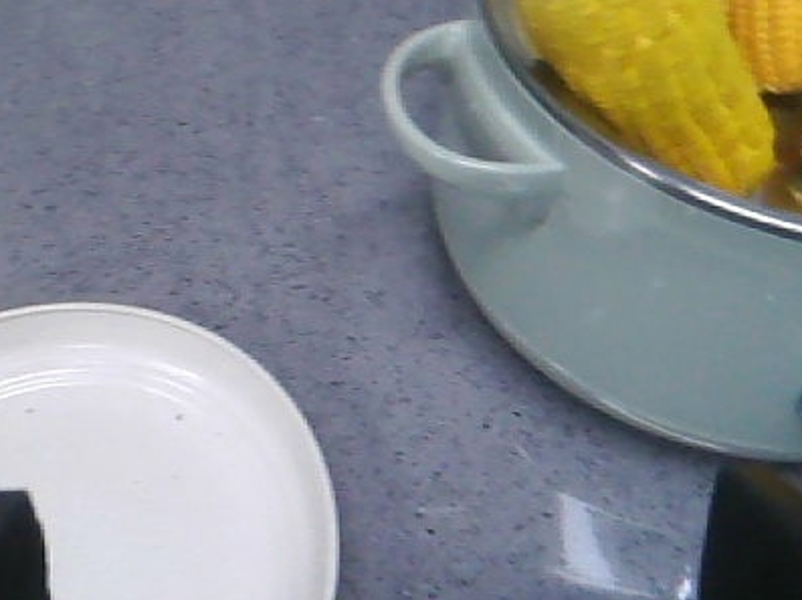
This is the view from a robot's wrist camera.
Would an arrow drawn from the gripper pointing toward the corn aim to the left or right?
right
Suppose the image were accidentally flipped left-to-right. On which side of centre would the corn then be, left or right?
left
